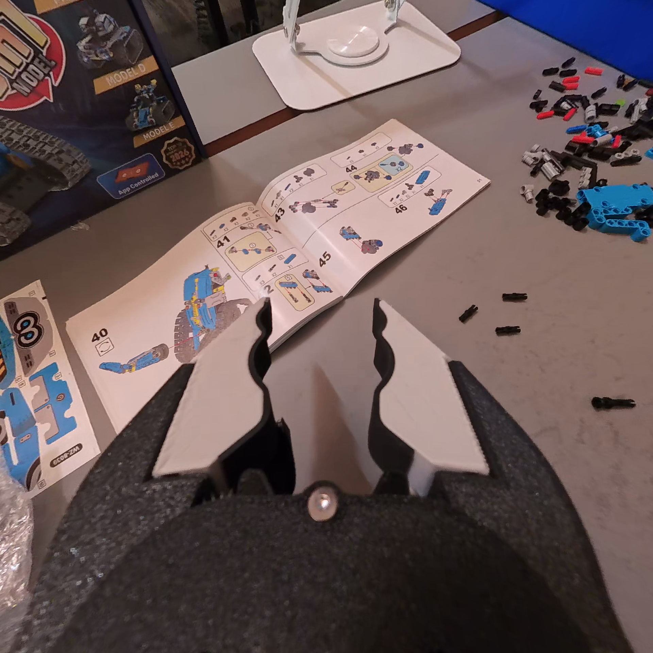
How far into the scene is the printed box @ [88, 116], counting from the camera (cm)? 20.3 centimeters
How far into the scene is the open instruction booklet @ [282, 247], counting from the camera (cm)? 22.7 centimeters
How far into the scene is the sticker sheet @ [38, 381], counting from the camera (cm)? 20.5 centimeters
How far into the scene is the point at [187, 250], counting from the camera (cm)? 22.7 centimeters
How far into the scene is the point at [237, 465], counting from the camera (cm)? 6.5 centimeters
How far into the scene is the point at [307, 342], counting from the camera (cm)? 20.8 centimeters
